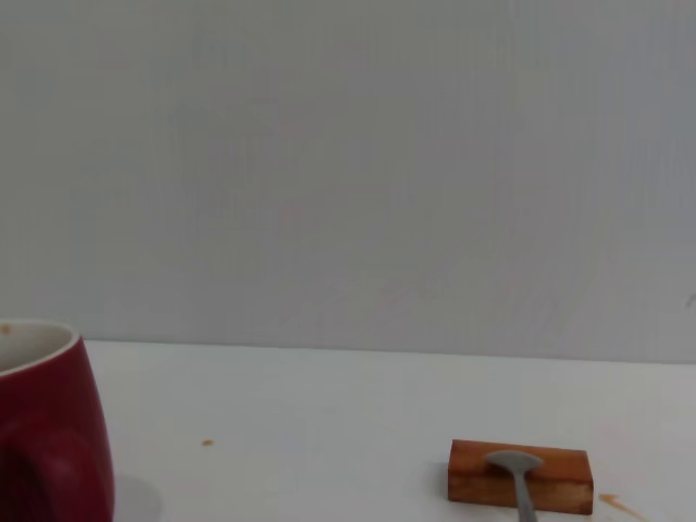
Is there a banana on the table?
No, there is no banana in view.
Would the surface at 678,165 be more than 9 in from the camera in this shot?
Yes.
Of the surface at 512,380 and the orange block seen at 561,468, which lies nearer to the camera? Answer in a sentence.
Between the surface at 512,380 and the orange block seen at 561,468, the one more in the foreground is the orange block seen at 561,468.
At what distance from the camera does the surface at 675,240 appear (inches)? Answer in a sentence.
The camera sees the surface at 675,240 at a depth of 17.6 in.
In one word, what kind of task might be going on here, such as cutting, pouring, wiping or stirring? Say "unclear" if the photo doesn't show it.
Unclear
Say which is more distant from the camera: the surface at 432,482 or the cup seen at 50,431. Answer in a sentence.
When the surface at 432,482 and the cup seen at 50,431 are compared by camera distance, the farther is the surface at 432,482.
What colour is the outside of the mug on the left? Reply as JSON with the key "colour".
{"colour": "red"}
